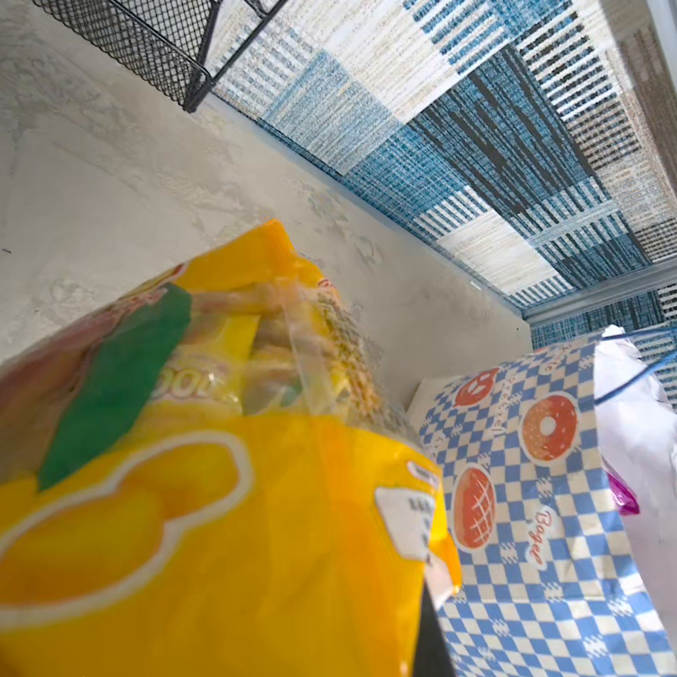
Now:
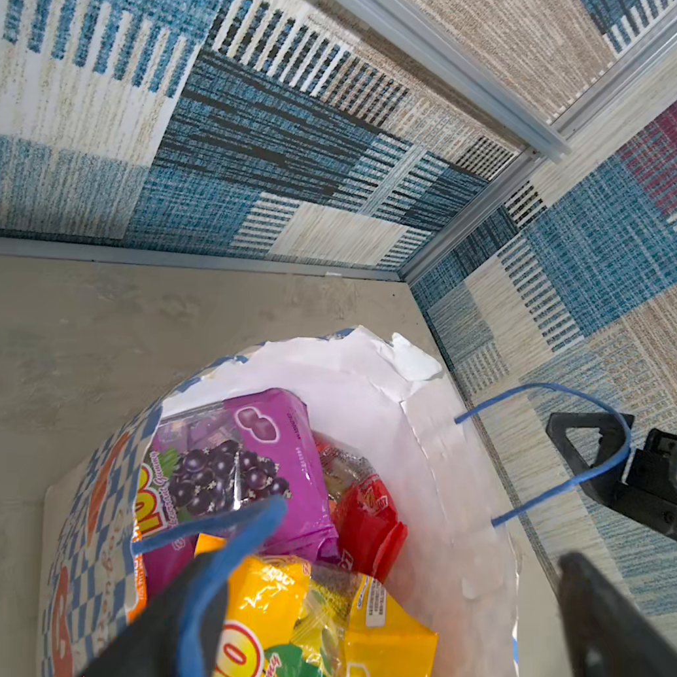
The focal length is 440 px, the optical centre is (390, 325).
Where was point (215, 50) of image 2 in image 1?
[517, 49]
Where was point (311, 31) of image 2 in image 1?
[600, 64]
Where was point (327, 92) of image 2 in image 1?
[575, 121]
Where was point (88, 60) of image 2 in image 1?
[424, 18]
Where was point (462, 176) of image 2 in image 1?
[632, 248]
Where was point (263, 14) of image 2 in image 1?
[574, 34]
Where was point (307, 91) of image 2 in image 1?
[561, 114]
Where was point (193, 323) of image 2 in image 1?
[375, 270]
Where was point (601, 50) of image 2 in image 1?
out of view
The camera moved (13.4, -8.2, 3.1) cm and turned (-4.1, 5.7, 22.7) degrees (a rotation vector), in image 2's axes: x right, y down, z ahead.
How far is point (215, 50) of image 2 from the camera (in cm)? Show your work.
Match in image 1: (517, 49)
Lens distortion: small, but non-square pixels can throw off triangulation
Depth by eye ≈ 41.4 cm
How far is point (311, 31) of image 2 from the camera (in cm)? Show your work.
Match in image 1: (600, 64)
Lens distortion: small, but non-square pixels can throw off triangulation
Depth by eye ≈ 43.9 cm
